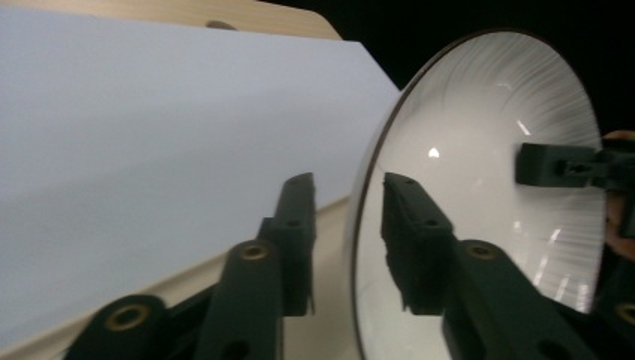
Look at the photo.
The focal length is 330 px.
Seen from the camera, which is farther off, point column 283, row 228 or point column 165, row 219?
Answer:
point column 165, row 219
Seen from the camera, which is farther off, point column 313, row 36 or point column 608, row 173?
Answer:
point column 313, row 36
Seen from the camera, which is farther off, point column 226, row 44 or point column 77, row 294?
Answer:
point column 226, row 44
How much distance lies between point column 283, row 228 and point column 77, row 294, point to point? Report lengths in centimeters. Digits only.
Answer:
15.5
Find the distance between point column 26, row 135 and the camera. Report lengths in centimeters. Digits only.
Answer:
19.7
